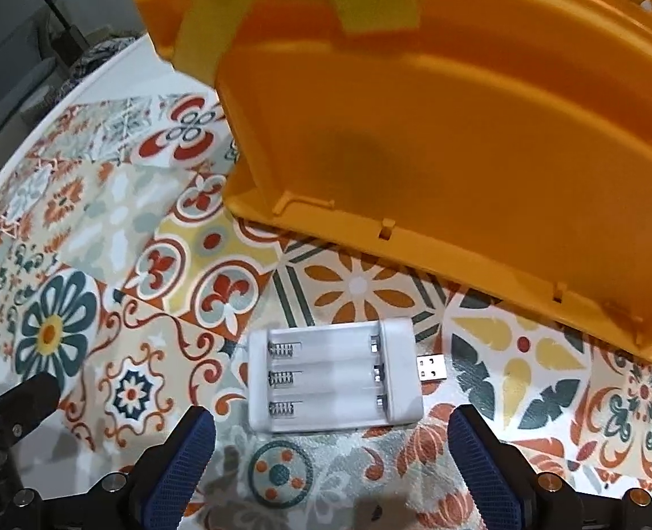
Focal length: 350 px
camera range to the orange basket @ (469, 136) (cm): 10.4
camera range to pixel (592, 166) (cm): 8.4
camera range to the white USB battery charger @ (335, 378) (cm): 15.1
